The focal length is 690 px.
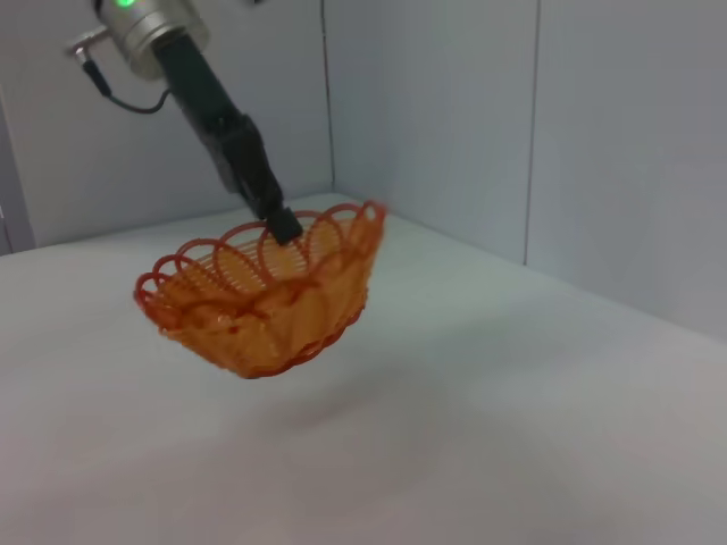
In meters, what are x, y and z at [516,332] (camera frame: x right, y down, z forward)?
(0.115, 0.046, 0.543)

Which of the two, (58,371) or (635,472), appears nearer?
(635,472)

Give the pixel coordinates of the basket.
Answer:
(267, 308)

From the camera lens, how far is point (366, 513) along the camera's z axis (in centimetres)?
35.7

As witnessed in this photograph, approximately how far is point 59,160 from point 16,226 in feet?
0.908

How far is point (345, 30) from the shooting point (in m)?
0.870

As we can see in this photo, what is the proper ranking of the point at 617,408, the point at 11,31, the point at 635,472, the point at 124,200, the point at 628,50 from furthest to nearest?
the point at 124,200
the point at 11,31
the point at 628,50
the point at 617,408
the point at 635,472

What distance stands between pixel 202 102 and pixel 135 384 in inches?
8.59

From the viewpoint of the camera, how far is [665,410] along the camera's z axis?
0.432 meters

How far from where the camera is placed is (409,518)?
353 mm

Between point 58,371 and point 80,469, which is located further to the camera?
point 58,371

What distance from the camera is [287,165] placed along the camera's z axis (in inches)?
37.50

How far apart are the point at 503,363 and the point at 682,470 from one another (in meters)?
0.147

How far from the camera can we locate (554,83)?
1.929 feet

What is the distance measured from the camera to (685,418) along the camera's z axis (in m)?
0.423

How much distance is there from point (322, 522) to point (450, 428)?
108 mm

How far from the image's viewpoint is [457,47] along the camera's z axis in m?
0.690

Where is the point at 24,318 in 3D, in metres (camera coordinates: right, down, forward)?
(-0.309, 0.040, 0.620)
